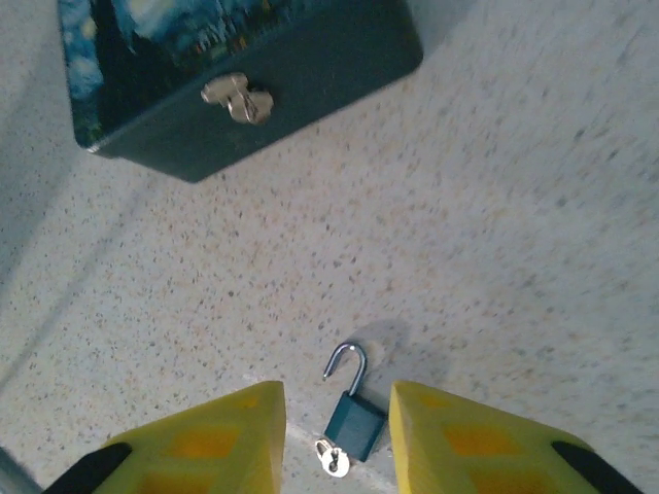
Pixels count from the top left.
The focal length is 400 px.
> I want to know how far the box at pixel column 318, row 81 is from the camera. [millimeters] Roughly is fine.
The camera sees the box at pixel column 318, row 81 at a depth of 196 mm.
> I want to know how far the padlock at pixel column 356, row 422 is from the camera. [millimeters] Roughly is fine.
The camera sees the padlock at pixel column 356, row 422 at a depth of 196 mm.
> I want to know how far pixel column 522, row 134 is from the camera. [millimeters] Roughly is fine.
The camera sees pixel column 522, row 134 at a depth of 188 mm.
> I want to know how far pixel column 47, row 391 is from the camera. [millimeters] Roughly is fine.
The camera sees pixel column 47, row 391 at a depth of 302 mm.
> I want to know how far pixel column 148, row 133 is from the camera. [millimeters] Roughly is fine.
The camera sees pixel column 148, row 133 at a depth of 196 mm.
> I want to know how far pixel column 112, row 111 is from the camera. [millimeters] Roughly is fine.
The camera sees pixel column 112, row 111 at a depth of 194 mm.
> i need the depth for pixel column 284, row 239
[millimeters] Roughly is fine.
The photo places pixel column 284, row 239 at a depth of 233 mm.
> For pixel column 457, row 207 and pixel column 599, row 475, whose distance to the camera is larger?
Comparing pixel column 599, row 475 and pixel column 457, row 207, the more distant object is pixel column 457, row 207.
